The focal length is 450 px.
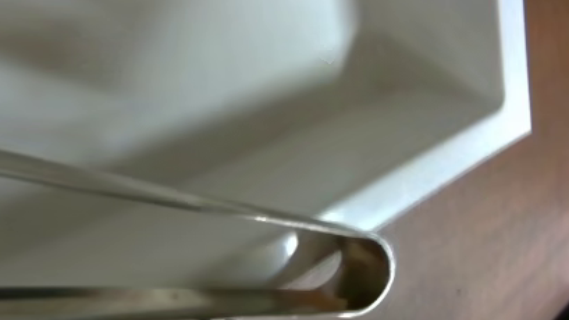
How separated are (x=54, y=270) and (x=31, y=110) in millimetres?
46

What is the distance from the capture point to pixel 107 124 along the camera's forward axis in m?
0.136

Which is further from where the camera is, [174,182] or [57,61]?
[174,182]

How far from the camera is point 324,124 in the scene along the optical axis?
18.8cm

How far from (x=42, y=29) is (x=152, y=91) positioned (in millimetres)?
37

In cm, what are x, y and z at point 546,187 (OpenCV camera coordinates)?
(18.4, 2.0, 34.7)

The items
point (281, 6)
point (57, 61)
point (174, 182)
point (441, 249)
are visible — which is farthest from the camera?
point (441, 249)

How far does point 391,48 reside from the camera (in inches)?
8.10

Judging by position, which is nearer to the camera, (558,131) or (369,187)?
(369,187)

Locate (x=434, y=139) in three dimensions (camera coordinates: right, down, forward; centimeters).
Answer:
(5.1, -0.7, 16.6)

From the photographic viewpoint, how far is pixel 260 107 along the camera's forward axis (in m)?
0.173

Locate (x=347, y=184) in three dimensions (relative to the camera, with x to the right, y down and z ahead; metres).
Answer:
(0.019, 0.008, 0.144)

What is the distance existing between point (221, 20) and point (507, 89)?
11.2 centimetres

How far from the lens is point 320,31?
0.190 m

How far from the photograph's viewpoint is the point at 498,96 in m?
0.187

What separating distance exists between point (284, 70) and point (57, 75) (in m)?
0.086

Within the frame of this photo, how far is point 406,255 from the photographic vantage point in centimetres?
25.0

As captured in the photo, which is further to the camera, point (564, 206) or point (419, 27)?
point (564, 206)

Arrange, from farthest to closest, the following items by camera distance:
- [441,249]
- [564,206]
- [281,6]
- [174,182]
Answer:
[564,206] > [441,249] > [281,6] > [174,182]

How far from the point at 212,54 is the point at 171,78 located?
1.8cm

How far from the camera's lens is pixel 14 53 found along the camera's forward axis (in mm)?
118

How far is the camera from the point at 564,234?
14.96 inches

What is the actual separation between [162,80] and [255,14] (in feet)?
0.149
